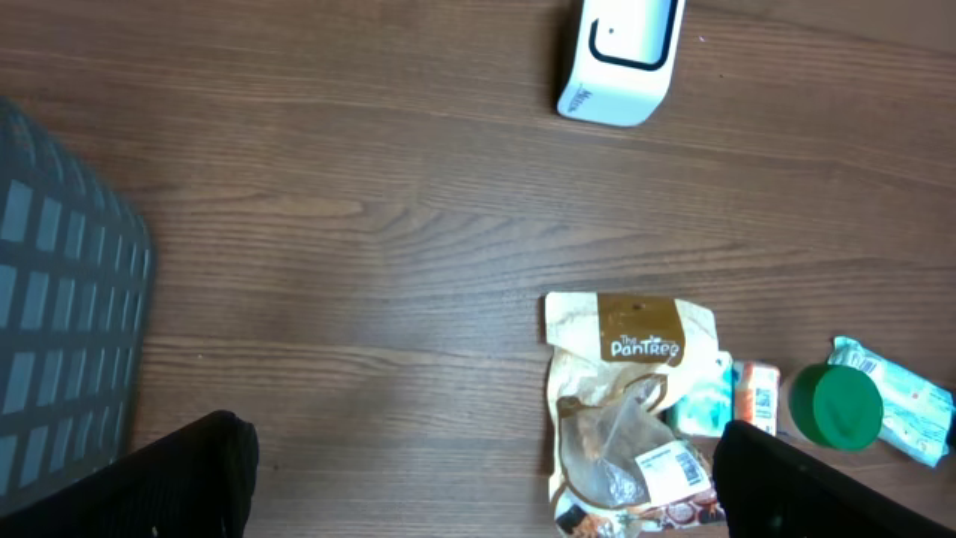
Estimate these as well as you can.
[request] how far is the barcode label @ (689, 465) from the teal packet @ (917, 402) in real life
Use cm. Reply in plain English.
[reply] The distance is about 27.2 centimeters.
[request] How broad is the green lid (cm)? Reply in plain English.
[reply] About 7.2 centimeters.
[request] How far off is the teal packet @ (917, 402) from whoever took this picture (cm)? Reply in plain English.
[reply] 45.9 centimeters or so.
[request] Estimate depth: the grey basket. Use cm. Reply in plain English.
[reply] About 25.5 centimeters from the camera.
